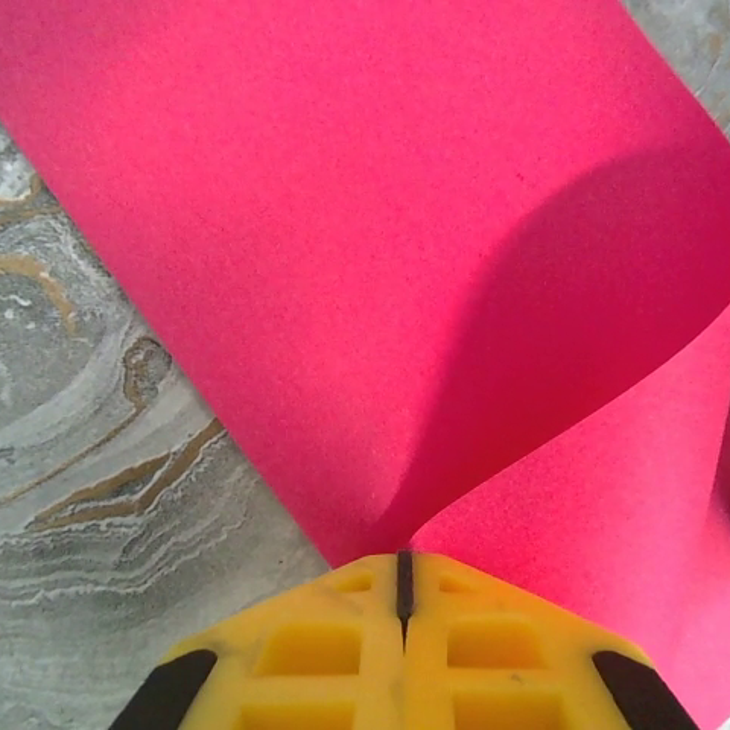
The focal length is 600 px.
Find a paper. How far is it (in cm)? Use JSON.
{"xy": [440, 242], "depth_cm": 10.0}
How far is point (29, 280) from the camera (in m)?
0.08
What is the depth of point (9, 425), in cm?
8.5
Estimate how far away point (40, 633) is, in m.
0.09
